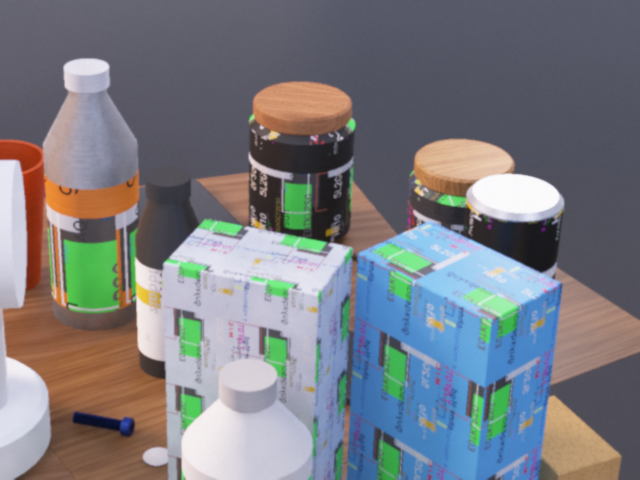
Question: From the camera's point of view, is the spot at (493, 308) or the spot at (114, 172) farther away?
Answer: the spot at (114, 172)

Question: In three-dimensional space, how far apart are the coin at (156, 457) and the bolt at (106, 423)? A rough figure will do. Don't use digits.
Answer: four centimetres

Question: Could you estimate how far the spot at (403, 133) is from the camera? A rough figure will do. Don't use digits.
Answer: three hundred nineteen centimetres

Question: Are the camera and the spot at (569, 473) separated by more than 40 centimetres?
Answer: yep

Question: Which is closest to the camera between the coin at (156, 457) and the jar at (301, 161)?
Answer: the coin

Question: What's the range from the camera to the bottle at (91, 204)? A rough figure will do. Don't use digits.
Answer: one hundred centimetres

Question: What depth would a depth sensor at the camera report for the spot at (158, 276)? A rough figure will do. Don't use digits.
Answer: ninety-six centimetres

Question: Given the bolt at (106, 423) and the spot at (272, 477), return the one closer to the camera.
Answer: the spot at (272, 477)

